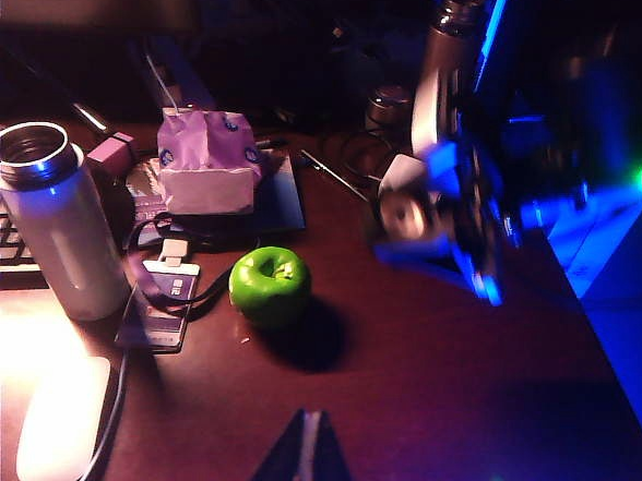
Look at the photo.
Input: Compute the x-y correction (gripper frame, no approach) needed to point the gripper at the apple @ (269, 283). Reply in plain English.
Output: Shift 3.1 inches to the left and 7.9 inches down.
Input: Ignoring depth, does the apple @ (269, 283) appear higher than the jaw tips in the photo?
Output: Yes.
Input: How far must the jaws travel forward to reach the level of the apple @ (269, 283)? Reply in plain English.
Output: The apple @ (269, 283): 12.5 inches.
